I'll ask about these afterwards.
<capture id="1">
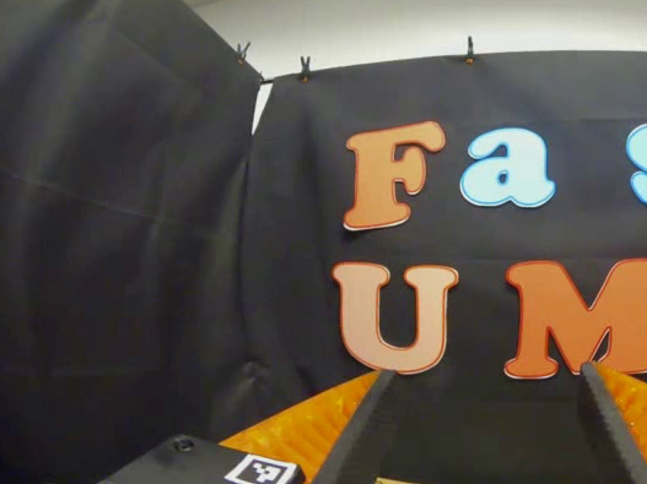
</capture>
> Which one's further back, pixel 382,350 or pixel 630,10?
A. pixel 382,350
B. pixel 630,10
B
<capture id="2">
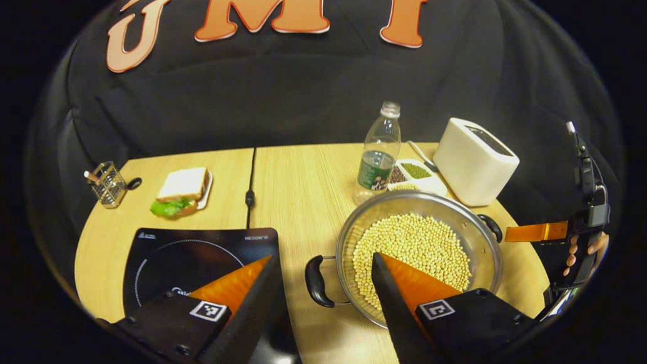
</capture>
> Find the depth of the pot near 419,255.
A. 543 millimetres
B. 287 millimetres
B
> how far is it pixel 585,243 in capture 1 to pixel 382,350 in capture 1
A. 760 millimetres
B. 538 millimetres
B
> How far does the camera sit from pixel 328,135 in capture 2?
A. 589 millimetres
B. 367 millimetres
A
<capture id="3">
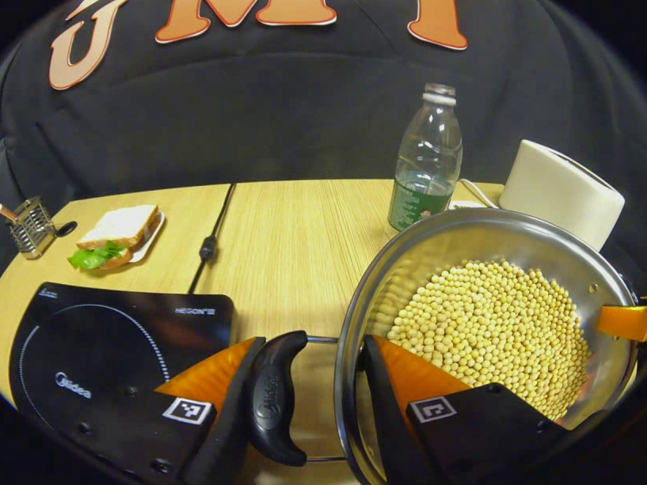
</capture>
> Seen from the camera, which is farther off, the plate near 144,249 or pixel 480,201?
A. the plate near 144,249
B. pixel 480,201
B
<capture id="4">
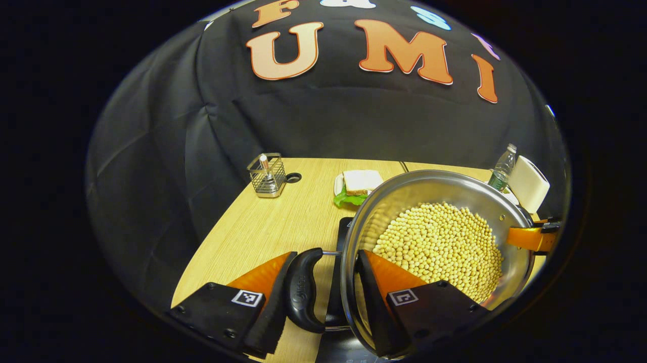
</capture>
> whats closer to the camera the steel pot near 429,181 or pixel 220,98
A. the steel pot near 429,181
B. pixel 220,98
A
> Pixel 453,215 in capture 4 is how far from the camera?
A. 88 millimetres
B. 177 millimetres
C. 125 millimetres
B
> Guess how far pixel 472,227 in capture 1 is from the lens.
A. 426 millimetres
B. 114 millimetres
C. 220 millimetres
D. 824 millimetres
D
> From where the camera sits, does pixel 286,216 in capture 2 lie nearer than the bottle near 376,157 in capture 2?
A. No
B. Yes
A
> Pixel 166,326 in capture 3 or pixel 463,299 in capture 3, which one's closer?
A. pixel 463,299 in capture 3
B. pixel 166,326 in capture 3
B
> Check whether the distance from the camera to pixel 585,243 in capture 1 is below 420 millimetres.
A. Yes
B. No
B
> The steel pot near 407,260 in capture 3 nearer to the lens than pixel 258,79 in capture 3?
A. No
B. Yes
B
